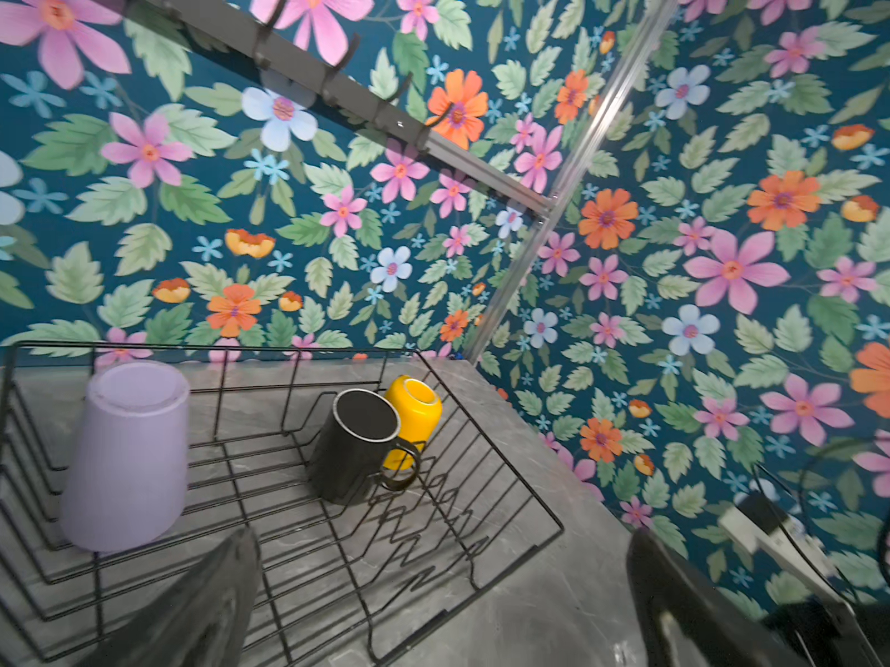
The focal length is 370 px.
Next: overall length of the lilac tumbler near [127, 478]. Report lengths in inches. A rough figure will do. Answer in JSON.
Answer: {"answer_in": 6}
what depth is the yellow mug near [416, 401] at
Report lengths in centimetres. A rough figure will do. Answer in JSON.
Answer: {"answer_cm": 48}
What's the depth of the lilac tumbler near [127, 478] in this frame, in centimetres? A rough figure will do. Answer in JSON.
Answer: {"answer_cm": 28}
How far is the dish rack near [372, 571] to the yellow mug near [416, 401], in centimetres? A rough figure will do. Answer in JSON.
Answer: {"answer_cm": 18}
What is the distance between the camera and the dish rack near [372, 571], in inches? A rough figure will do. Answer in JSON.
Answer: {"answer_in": 16}
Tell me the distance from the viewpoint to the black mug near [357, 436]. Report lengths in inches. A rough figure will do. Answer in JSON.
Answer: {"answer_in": 15}
